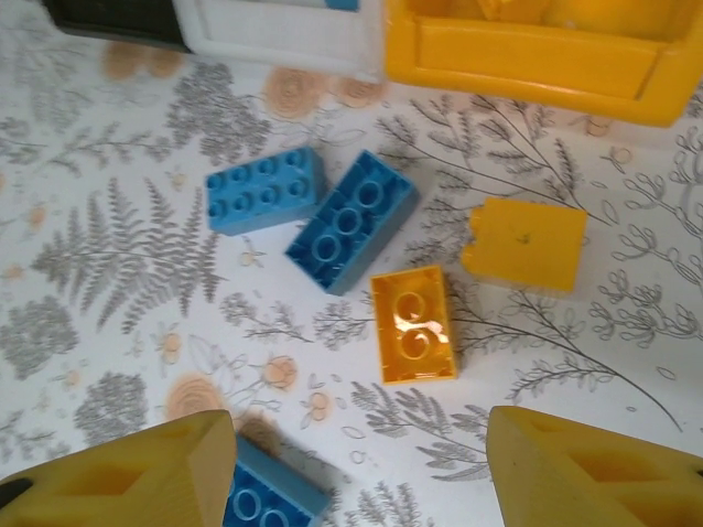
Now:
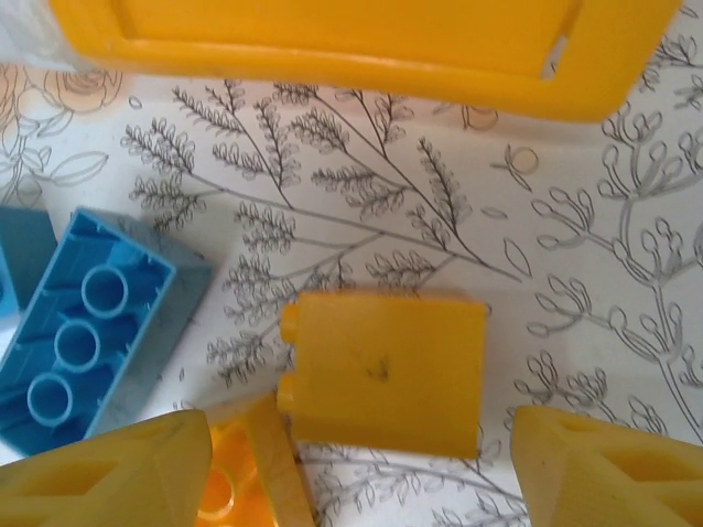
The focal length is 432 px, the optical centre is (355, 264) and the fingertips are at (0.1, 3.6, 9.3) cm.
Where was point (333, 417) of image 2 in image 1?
[493, 262]
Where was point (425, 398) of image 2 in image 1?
[547, 256]
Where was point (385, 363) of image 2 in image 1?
[527, 236]
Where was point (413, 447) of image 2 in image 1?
[536, 282]
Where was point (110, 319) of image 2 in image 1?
[368, 210]
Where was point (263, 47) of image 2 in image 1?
[485, 76]
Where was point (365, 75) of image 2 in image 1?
[536, 94]
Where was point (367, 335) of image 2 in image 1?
[520, 221]
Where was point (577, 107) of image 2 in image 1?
[653, 117]
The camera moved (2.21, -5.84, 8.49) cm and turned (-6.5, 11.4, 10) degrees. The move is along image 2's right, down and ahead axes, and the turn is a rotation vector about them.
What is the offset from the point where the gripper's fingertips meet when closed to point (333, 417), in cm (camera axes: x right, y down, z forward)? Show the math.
Match in image 1: (493, 262)
Lens distortion: small
Without the rotation = (493, 262) rotated by (6.5, -11.4, -10) degrees = (397, 198)
Disparity in y = 198 - 417 = -219 px
Pixels from centre = 198 - 264 = -66 px
Depth = (focal length * move down - pixels from centre * move ahead) / disparity = (432 * (-5.84) - (-66) * 8.49) / (-219) = (-2522.88 - (-560.34)) / (-219) = -1962.54 / (-219) = 9.0 cm
Right of the camera = (x - centre x) * depth / focal length = (333 - 355) * 9.0 / 432 = -0.5 cm
Down from the camera = (y - centre y) * depth / focal length = (417 - 264) * 9.0 / 432 = 3.2 cm
Offset = (right, down, depth) - fingertips = (-0.5, 3.2, 9.0) - (0.1, 3.6, 9.3) = (-0.6, -0.4, -0.3) cm
Would closing now pinch that exact spot? yes
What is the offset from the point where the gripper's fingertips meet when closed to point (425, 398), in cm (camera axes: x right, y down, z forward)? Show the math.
Match in image 1: (547, 256)
Lens distortion: small
Without the rotation = (547, 256) rotated by (6.5, -11.4, -10) degrees = (445, 184)
Disparity in y = 184 - 398 = -214 px
Pixels from centre = 184 - 264 = -80 px
Depth = (focal length * move down - pixels from centre * move ahead) / disparity = (432 * (-5.84) - (-80) * 8.49) / (-214) = (-2522.88 - (-679.2)) / (-214) = -1843.68 / (-214) = 8.6 cm
Right of the camera = (x - centre x) * depth / focal length = (425 - 355) * 8.6 / 432 = 1.4 cm
Down from the camera = (y - centre y) * depth / focal length = (398 - 264) * 8.6 / 432 = 2.7 cm
Offset = (right, down, depth) - fingertips = (1.4, 2.7, 8.6) - (0.1, 3.6, 9.3) = (1.3, -0.9, -0.7) cm
Would closing now pinch that exact spot? maybe
